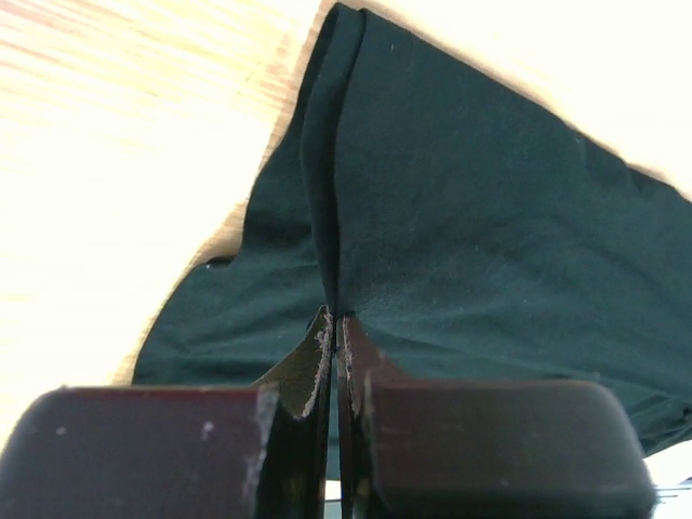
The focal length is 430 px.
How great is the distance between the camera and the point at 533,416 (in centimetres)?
3.2

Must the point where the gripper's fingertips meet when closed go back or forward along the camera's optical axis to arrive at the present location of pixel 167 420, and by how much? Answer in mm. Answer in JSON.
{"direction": "back", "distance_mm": 118}

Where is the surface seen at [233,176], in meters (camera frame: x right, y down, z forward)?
(-0.053, -0.039, 0.196)

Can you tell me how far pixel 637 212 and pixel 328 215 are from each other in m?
0.200

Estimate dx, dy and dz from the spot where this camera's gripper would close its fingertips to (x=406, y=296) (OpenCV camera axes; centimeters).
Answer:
(3.4, 0.0, 7.2)

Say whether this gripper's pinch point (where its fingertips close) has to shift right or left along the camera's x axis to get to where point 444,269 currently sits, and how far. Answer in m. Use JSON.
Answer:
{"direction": "right", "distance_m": 0.056}

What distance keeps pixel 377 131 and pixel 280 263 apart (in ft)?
0.280

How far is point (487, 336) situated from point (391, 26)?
0.193m

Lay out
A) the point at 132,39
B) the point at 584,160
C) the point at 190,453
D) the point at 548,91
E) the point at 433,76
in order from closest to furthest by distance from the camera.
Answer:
the point at 190,453 → the point at 132,39 → the point at 433,76 → the point at 548,91 → the point at 584,160

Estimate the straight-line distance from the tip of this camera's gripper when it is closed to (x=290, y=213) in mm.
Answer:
78

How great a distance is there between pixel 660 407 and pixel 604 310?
0.280 metres

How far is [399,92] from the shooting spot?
17.6cm

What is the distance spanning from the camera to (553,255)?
0.258 meters

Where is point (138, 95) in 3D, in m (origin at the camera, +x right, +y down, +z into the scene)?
(-0.082, -0.065, 0.165)

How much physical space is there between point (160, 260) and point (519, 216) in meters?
0.193

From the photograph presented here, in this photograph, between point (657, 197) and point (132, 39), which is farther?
point (657, 197)

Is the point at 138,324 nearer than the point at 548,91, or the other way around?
the point at 548,91

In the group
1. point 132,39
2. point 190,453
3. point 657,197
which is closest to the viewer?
point 190,453

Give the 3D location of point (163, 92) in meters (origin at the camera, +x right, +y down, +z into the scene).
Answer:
(-0.072, -0.067, 0.166)

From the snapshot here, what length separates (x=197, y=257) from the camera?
0.723ft

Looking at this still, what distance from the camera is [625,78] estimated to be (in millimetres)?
207

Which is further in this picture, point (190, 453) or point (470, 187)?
point (470, 187)

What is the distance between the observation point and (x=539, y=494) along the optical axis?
29 millimetres

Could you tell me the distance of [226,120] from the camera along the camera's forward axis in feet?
0.586

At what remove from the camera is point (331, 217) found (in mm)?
190

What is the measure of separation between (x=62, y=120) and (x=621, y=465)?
20.0 cm

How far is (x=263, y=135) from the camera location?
7.36 inches
